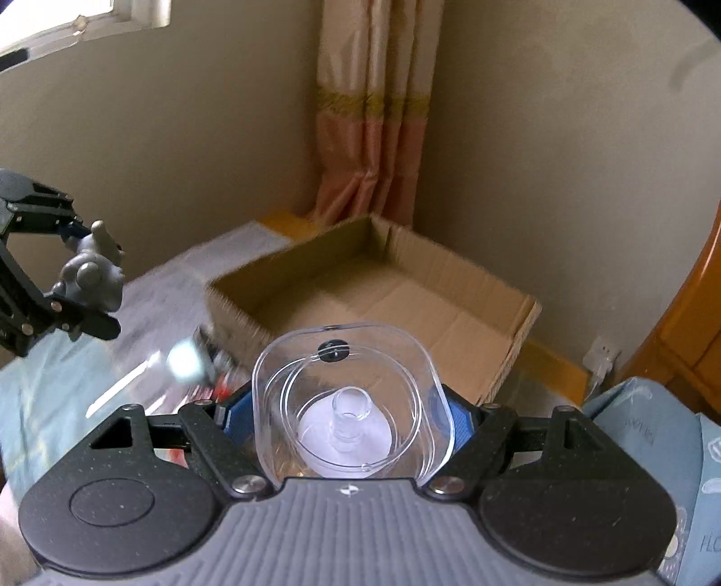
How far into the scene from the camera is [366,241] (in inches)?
18.13

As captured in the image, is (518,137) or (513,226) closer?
(518,137)

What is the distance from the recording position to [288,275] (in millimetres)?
377

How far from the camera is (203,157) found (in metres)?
0.581

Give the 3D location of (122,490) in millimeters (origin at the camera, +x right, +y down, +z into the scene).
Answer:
(-43, 35, 46)

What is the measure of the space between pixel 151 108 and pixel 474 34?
0.775 m

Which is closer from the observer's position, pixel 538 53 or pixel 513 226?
pixel 538 53

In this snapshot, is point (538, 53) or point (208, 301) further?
point (538, 53)

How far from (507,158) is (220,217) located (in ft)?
2.350

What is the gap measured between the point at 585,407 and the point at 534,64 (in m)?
0.829

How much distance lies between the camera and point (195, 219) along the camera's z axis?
2.132 feet

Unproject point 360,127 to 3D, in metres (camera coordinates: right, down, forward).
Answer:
(0.022, -0.375, 0.620)

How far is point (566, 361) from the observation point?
0.377 m

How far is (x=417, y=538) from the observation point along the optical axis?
0.042 m

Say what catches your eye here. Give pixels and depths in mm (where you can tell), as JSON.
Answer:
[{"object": "box", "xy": [383, 289], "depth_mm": 422}, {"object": "blue pillow", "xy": [654, 428]}, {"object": "clear plastic container", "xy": [345, 401]}]

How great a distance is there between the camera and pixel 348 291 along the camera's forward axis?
409 mm

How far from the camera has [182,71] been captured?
1.430 feet

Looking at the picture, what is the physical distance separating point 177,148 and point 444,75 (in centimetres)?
69.8
